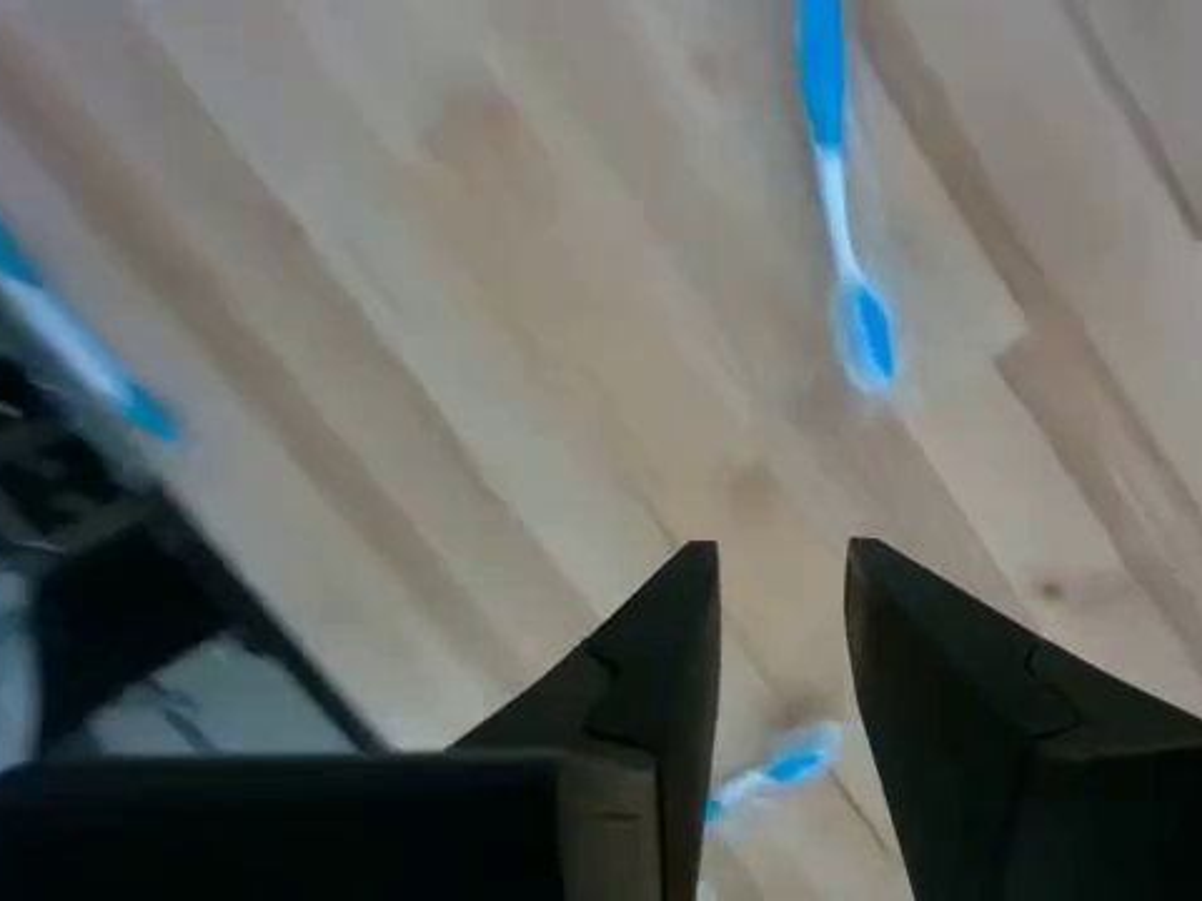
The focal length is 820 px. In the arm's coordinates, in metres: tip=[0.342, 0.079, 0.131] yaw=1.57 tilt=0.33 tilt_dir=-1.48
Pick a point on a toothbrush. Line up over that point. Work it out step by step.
Toothbrush: at (860, 314)
Going straight down, the gripper lands at: (916, 337)
Error right in the image ≈ -0.016 m
Error up in the image ≈ 0.005 m
Image right, in the arm's axes = (cos(yaw), sin(yaw)) = (cos(1.57), sin(1.57)) = (0.001, 1.000)
Image up, in the arm's axes = (-sin(yaw), cos(yaw)) = (-1.000, 0.001)
Move = error right × image right + error up × image up = -0.016 × (0.001, 1.000) + 0.005 × (-1.000, 0.001) = (-0.005, -0.016) m
Target = tip + move = (0.342, 0.079) + (-0.005, -0.016) = (0.337, 0.063) m
Length of the move = √((-0.005)² + (-0.016)²) = 0.017 m
Already lined up (within 0.02 m)? 0.017 < 0.02, so yes
